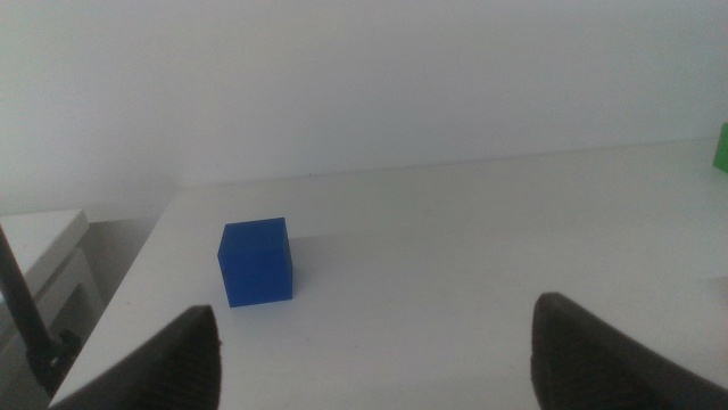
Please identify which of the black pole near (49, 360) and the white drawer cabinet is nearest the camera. the black pole
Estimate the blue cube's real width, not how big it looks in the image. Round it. 5cm
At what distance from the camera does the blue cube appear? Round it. 40cm
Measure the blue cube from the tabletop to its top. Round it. 5cm
